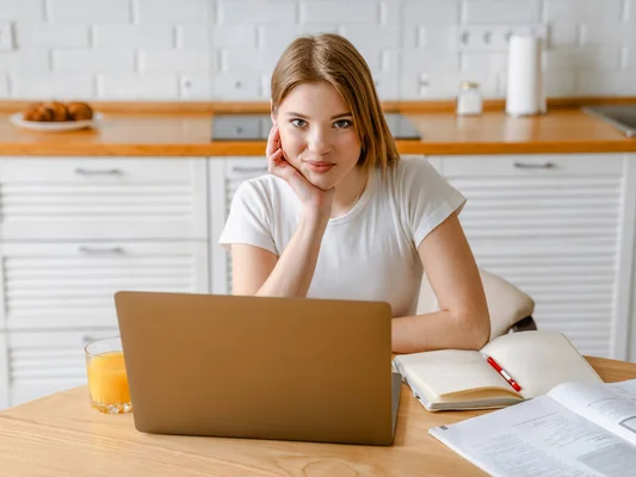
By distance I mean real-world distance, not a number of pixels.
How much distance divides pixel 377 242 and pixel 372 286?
0.09m

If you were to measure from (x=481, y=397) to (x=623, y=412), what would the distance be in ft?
0.66

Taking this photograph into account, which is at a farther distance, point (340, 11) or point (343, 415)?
point (340, 11)

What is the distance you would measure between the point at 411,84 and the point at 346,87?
6.00 ft

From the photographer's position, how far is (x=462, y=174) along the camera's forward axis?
9.72 ft

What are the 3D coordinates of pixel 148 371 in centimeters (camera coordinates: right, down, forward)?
(-23, 18, 130)

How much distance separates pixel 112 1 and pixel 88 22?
11 cm

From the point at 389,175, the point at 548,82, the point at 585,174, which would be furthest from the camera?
the point at 548,82

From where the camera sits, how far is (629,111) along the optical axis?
348 cm

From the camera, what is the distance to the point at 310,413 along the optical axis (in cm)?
129

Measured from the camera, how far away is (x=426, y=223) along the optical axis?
73.3 inches

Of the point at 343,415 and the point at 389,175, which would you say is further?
the point at 389,175

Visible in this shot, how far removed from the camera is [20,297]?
9.96 ft

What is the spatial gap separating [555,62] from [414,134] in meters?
0.82

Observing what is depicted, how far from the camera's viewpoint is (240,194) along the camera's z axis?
1954mm

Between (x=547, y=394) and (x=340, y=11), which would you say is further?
(x=340, y=11)

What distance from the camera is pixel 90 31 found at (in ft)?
11.1

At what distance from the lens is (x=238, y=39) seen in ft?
11.3

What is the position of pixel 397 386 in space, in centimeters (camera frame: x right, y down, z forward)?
(12, 23, 149)

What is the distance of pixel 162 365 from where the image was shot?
1289mm

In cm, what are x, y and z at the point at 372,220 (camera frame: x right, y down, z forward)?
(11, -4, 191)

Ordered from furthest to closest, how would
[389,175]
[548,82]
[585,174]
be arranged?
[548,82] > [585,174] > [389,175]

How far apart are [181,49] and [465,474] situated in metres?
2.50
